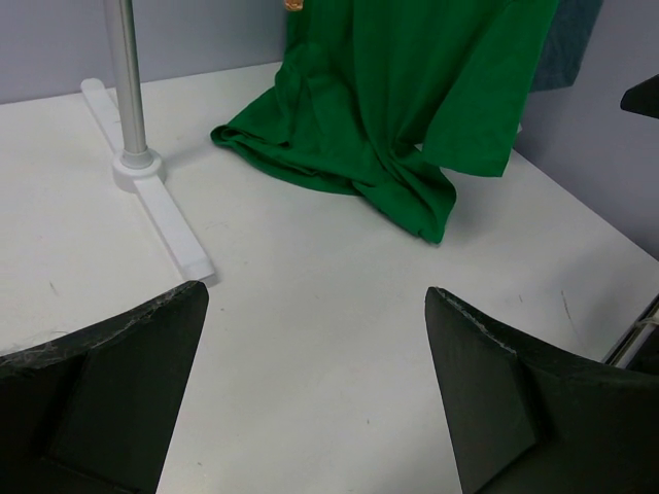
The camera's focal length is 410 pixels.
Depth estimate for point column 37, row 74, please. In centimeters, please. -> Close to 52.7 centimeters.
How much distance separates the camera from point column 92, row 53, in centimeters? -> Point column 92, row 53 sits about 54.8 centimeters away.
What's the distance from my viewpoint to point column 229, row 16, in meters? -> 0.635 meters.
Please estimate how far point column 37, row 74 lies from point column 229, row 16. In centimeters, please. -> 28.6 centimeters
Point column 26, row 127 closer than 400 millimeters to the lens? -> Nope.
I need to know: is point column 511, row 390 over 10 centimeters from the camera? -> Nope.
